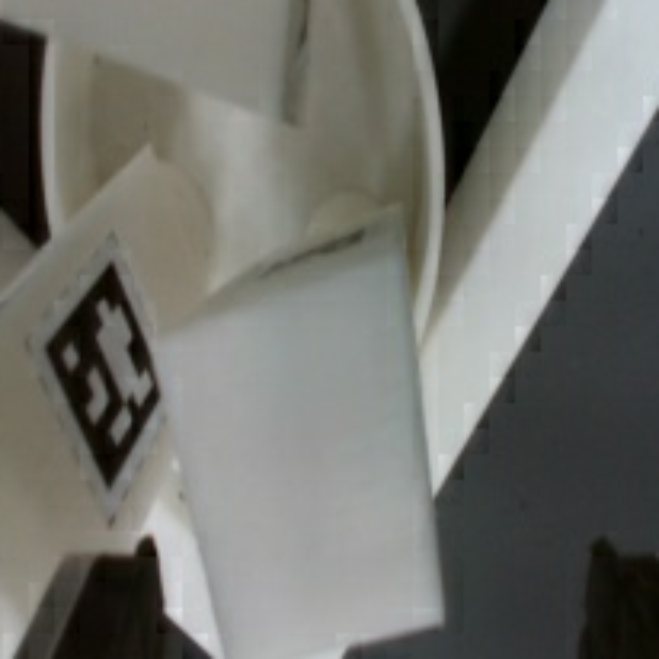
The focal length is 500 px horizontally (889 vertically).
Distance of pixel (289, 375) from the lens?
Around 6.8 cm.
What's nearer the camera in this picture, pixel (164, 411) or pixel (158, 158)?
Pixel (164, 411).
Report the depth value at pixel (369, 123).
Around 14.2 cm.
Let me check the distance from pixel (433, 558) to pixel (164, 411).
Around 7.1 cm.
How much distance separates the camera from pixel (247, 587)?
Around 7.7 cm.
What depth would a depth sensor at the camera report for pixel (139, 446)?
Around 11.3 cm.
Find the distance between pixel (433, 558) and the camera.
Around 7.5 cm.
